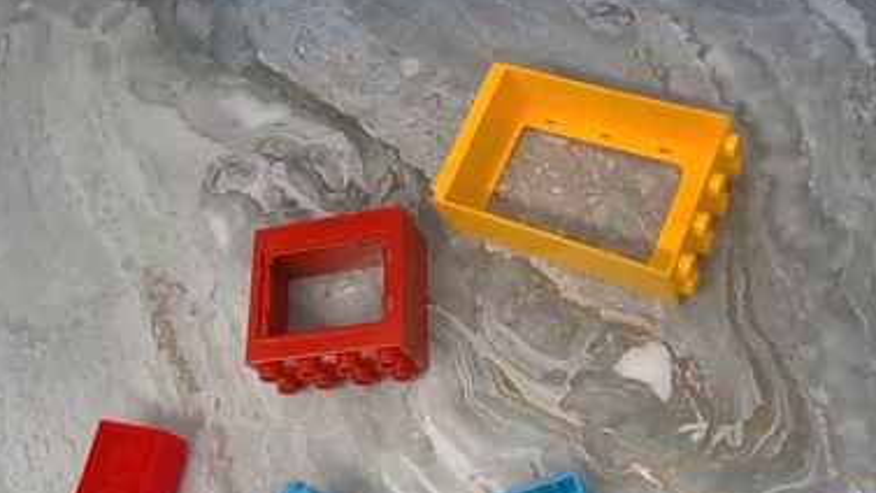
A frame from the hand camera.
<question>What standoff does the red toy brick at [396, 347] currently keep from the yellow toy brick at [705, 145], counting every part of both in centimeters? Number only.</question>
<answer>1</answer>
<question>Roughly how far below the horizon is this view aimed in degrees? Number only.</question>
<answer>60</answer>
